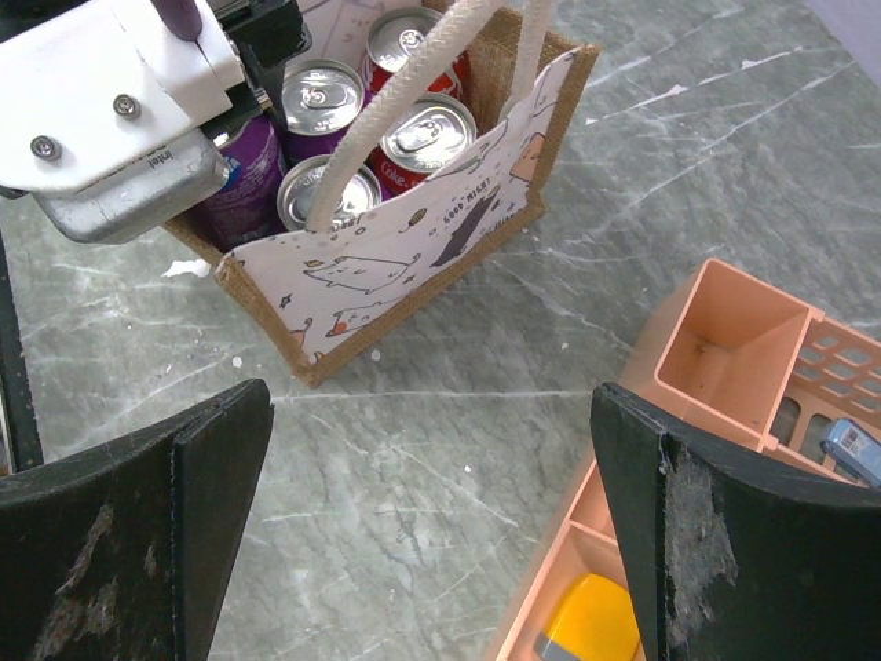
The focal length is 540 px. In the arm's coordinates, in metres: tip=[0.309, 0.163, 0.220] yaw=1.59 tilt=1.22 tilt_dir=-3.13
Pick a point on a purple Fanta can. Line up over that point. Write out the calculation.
Purple Fanta can: at (322, 95)
Spot straight below the gripper: (440, 461)
Error right in the image ≈ -0.067 m
Error up in the image ≈ 0.187 m
Image right, in the arm's axes = (cos(yaw), sin(yaw)) = (cos(1.59), sin(1.59)) = (-0.019, 1.000)
Image up, in the arm's axes = (-sin(yaw), cos(yaw)) = (-1.000, -0.019)
Move = error right × image right + error up × image up = -0.067 × (-0.019, 1.000) + 0.187 × (-1.000, -0.019) = (-0.186, -0.071) m
Goal = tip + move = (0.309, 0.163) + (-0.186, -0.071) = (0.123, 0.092) m
Distance to move = √((-0.186)² + (-0.071)²) = 0.199 m
Lined up before moving (within 0.02 m)? 0.199 ≥ 0.02, so no
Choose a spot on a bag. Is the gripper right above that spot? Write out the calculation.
Bag: at (325, 289)
Spot straight below the gripper: (440, 461)
Error right in the image ≈ -0.060 m
Error up in the image ≈ 0.075 m
Image right, in the arm's axes = (cos(yaw), sin(yaw)) = (cos(1.59), sin(1.59)) = (-0.019, 1.000)
Image up, in the arm's axes = (-sin(yaw), cos(yaw)) = (-1.000, -0.019)
Move = error right × image right + error up × image up = -0.060 × (-0.019, 1.000) + 0.075 × (-1.000, -0.019) = (-0.074, -0.061) m
Goal = tip + move = (0.309, 0.163) + (-0.074, -0.061) = (0.235, 0.102) m
Distance to move = √((-0.074)² + (-0.061)²) = 0.096 m
Lined up (within 0.02 m)? 0.096 ≥ 0.02, so no
